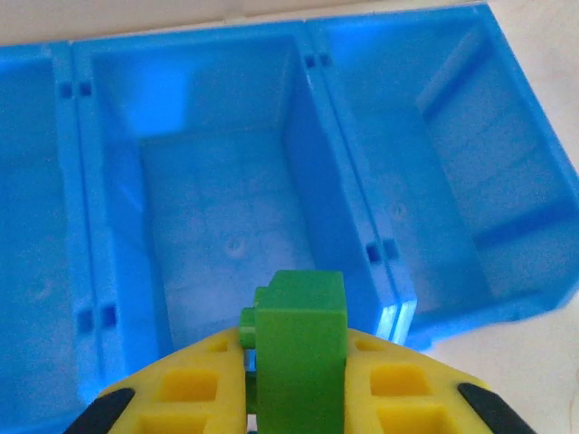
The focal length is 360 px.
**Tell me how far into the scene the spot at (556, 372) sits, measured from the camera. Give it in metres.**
About 0.306 m

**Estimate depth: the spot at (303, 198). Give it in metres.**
About 0.306 m

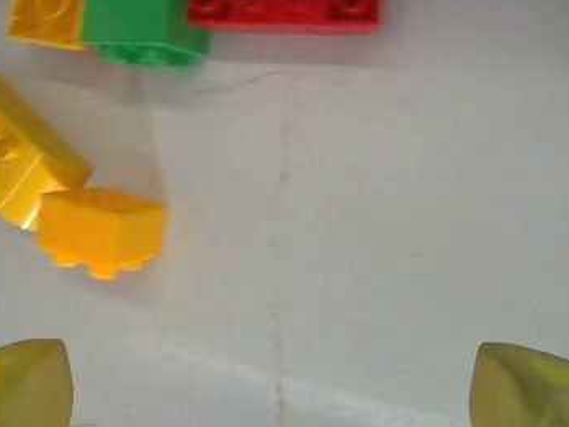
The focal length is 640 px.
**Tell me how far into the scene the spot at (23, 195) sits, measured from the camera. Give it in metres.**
About 0.233 m

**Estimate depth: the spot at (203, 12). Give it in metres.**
About 0.197 m

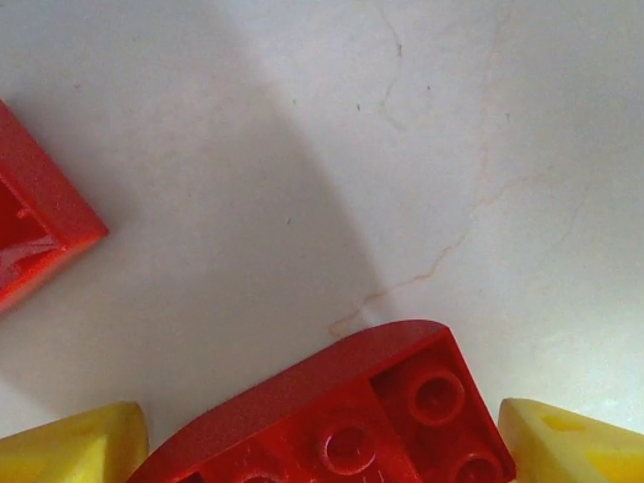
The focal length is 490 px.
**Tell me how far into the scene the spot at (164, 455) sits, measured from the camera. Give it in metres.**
About 0.084 m

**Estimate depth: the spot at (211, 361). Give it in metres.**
About 0.095 m

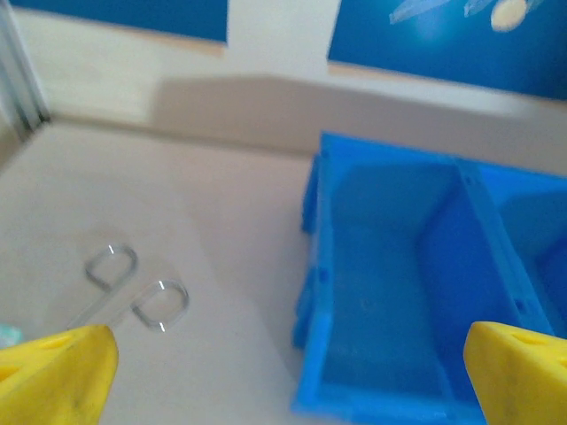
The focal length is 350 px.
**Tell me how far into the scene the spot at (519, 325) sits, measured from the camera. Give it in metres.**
About 0.233 m

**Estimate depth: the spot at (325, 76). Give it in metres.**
About 0.445 m

